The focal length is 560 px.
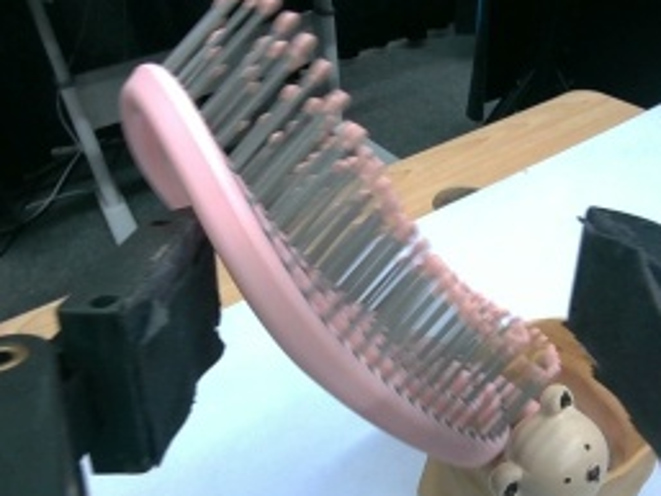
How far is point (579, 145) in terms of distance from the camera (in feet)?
1.509

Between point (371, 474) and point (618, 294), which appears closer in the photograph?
point (618, 294)

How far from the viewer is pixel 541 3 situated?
4.455ft

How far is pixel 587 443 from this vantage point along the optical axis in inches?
5.61

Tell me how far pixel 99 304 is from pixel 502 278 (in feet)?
0.988

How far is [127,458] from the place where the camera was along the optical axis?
0.079 meters

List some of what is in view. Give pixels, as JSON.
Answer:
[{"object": "pink brush", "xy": [330, 278]}]

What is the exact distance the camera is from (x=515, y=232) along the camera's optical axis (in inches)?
14.90

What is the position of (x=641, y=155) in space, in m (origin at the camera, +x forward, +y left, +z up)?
(0.440, -0.252, 0.075)

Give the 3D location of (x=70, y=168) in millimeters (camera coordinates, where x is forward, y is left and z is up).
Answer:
(1827, 823, 252)

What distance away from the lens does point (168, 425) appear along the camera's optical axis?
84mm

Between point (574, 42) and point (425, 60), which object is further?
point (425, 60)

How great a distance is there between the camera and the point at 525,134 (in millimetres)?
523

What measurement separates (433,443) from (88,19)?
1.584 m

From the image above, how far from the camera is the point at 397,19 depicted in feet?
7.637

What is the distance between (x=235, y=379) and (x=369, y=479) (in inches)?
3.67

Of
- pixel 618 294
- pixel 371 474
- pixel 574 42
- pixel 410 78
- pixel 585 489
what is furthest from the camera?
pixel 410 78

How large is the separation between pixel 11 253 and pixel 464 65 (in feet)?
5.761
